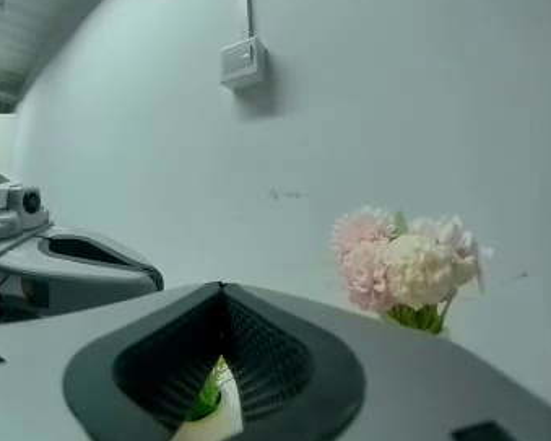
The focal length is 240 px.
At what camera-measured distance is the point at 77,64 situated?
34.94 inches

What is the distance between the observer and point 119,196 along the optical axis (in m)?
0.675

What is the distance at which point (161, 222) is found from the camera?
0.585 meters

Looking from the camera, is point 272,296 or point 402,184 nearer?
point 272,296

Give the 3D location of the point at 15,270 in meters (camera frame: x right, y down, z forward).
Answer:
(-0.149, 0.039, 0.099)

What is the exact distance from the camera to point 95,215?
2.495 feet

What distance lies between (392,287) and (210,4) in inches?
28.66

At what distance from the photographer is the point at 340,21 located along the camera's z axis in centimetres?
36.4

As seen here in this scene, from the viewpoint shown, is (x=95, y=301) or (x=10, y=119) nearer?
(x=95, y=301)

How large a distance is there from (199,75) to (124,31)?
58.2 cm

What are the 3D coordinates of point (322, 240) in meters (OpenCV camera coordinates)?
(0.078, 0.033, 0.418)

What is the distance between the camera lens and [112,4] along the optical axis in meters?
0.731

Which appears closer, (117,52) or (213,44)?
(213,44)

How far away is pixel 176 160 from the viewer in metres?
0.552

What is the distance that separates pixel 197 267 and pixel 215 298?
1.524ft

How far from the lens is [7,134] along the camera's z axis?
6.087ft

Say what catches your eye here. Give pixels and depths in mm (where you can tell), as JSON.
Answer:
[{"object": "pink blooms", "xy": [407, 262], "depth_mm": 136}, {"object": "vase", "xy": [186, 435]}, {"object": "cable box", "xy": [241, 59]}]

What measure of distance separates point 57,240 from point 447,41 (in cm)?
56.1
